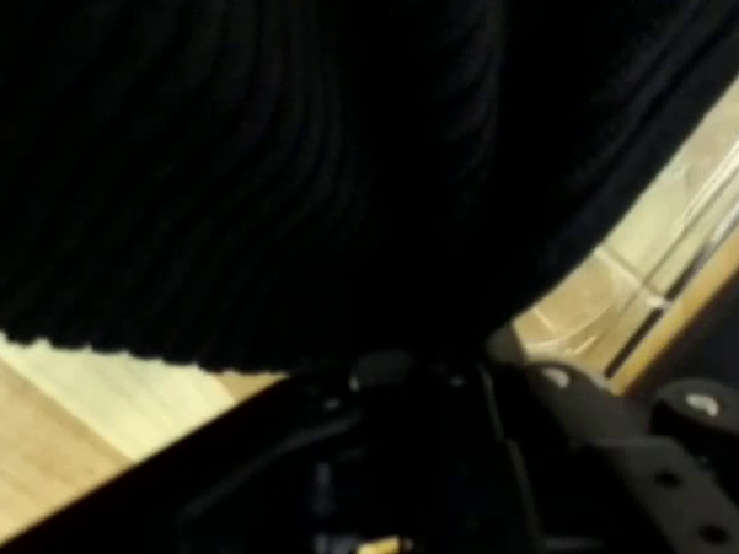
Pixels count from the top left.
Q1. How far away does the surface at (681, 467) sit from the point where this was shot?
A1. approx. 10.4cm

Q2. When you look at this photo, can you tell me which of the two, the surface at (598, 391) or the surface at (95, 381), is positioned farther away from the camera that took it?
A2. the surface at (95, 381)

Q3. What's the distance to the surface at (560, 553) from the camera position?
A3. approx. 10.1cm

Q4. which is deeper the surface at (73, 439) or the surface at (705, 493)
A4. the surface at (73, 439)

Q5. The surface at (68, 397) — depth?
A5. approx. 20.3cm

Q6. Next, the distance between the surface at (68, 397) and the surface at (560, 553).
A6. approx. 13.6cm

